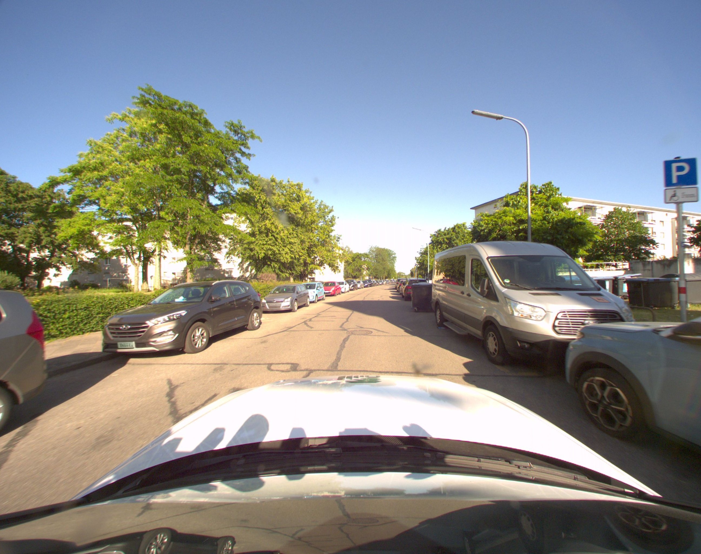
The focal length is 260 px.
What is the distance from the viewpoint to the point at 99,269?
138 feet

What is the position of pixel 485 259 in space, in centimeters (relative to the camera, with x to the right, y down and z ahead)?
(268, -34, 541)

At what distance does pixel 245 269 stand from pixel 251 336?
37.4 metres

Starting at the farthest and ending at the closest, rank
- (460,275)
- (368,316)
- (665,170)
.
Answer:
1. (368,316)
2. (460,275)
3. (665,170)

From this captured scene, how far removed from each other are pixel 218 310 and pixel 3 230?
127 feet

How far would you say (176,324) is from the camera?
18.3 ft

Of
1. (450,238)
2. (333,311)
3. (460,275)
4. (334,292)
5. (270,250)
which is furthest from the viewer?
(270,250)

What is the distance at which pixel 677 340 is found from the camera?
2.07m

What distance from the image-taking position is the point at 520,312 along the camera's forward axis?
423cm

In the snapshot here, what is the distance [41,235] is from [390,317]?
137ft

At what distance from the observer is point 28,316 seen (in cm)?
314

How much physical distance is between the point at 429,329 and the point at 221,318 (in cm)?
590

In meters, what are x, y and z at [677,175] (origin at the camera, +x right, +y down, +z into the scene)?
(4.90, -1.50, 3.99)

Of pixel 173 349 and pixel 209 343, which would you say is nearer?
pixel 173 349

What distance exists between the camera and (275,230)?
33131mm

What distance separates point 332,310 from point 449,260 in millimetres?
7420

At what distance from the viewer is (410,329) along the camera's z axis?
794cm

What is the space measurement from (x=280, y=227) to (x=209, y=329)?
89.7 ft

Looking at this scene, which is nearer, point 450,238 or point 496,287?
point 496,287

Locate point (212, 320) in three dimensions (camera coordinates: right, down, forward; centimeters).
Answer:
(-349, 109, 640)

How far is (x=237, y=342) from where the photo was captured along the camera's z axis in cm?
682

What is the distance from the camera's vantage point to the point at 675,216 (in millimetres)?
61882

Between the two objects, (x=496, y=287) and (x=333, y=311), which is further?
(x=333, y=311)
